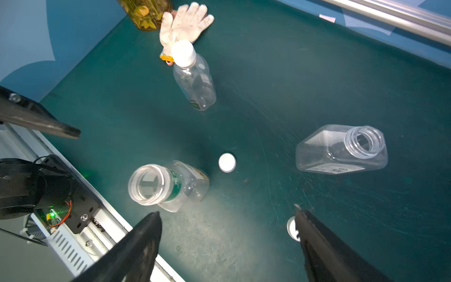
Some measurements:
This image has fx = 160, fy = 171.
Operator: Considering the location of the small cap @ (227,162), what displacement along the camera's left/right, up/down and forward/back would the white cap @ (182,49) need to reach it? Report lengths in inches. No need to be exact.
Robot: right 3 in / down 8 in / forward 4 in
Operator: Would a finger opening of 4 in be too small for the small cap @ (227,162)? Yes or no?
Robot: no
Operator: Is the white cap @ (182,49) less broad than 0.67 in? Yes or no?
Robot: no
